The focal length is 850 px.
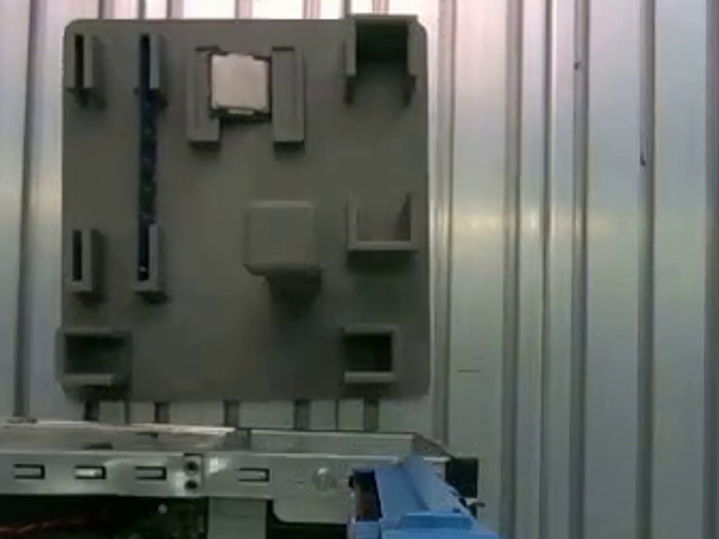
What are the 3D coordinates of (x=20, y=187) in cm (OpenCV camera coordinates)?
(-19.5, -4.7, 49.5)

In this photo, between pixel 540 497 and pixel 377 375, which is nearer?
pixel 377 375

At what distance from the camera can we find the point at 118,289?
1.573 feet

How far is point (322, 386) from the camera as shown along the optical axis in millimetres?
476

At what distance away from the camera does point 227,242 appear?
48.4cm

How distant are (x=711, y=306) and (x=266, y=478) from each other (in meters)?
0.308

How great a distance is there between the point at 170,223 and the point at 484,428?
0.700 feet

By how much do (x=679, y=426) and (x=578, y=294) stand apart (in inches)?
3.80

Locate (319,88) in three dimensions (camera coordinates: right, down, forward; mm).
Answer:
(-22, -102, 497)

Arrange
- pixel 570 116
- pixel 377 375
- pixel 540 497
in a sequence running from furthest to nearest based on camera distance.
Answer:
pixel 570 116
pixel 540 497
pixel 377 375

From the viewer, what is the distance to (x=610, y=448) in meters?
0.481

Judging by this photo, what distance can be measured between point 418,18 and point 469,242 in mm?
126

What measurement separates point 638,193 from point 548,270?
0.231ft

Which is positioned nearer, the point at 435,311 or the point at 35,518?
the point at 35,518

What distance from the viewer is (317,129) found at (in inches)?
19.43

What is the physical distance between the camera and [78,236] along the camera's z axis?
18.48 inches

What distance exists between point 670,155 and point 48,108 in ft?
1.193

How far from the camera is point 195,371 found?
0.475m

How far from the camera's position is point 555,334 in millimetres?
489

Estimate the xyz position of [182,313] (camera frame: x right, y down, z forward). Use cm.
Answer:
(-9.9, 2.5, 47.9)

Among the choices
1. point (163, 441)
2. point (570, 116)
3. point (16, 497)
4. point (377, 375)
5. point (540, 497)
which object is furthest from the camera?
point (570, 116)

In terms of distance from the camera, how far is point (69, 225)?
48.4 cm
